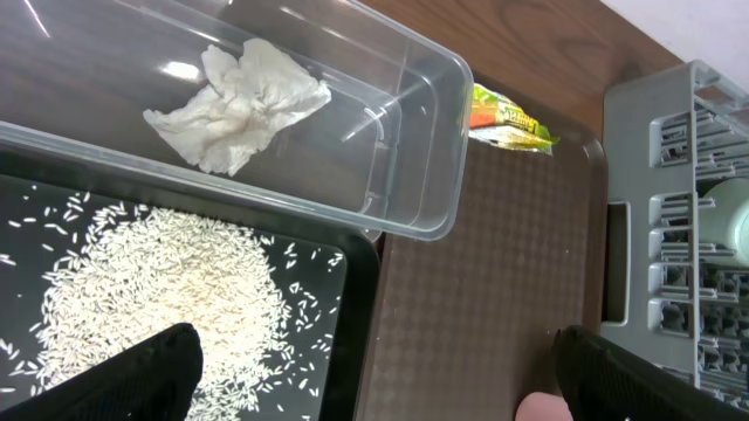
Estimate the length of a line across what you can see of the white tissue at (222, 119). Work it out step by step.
Physical size: about 10.2 cm
Endpoints: (183, 159), (287, 55)
Size in pixels = sqrt((287 - 183)^2 + (159 - 55)^2) = 147 px
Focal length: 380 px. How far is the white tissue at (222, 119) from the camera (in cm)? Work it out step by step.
Distance from the camera = focal length * physical size / size in pixels = 380 * 10.2 / 147 = 26.4 cm
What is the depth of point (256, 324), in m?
0.28
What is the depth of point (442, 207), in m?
0.25
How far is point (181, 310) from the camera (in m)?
0.26
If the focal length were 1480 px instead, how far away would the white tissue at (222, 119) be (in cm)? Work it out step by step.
Distance from the camera = focal length * physical size / size in pixels = 1480 * 10.2 / 147 = 102.7 cm
